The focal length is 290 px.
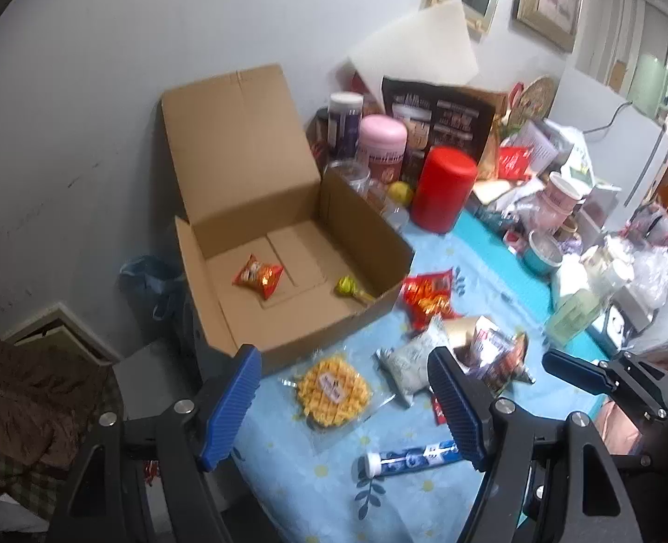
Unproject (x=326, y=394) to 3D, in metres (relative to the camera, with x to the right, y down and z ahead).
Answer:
(-0.009, 0.146, 0.319)

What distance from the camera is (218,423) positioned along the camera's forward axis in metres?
0.075

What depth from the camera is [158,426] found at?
65mm

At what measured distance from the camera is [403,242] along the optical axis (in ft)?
1.158

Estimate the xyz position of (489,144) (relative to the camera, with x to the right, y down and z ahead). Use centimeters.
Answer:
(32.0, -26.5, 48.8)

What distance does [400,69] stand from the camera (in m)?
0.496

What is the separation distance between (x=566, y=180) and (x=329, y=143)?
1.718 feet

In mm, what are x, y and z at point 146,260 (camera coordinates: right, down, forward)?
(-428, -25, 551)

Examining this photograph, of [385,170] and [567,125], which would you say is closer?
[385,170]

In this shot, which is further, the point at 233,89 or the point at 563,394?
the point at 233,89

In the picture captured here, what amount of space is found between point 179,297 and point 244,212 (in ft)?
0.662

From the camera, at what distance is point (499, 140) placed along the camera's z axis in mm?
484

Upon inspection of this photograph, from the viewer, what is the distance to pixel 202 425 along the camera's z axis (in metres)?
0.071

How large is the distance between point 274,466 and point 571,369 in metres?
0.316

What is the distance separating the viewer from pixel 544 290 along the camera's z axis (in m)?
0.463

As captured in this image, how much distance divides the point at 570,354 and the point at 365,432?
40.0 cm

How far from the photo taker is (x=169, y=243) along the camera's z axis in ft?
1.918

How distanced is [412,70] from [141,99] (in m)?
0.554

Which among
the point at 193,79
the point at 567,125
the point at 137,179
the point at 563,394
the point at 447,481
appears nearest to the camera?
the point at 447,481

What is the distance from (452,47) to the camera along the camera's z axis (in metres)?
0.491

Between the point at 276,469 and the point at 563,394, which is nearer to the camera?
the point at 276,469

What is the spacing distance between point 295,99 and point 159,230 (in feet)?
1.322

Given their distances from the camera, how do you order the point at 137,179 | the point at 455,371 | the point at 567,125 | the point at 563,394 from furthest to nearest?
the point at 567,125 > the point at 137,179 > the point at 563,394 > the point at 455,371
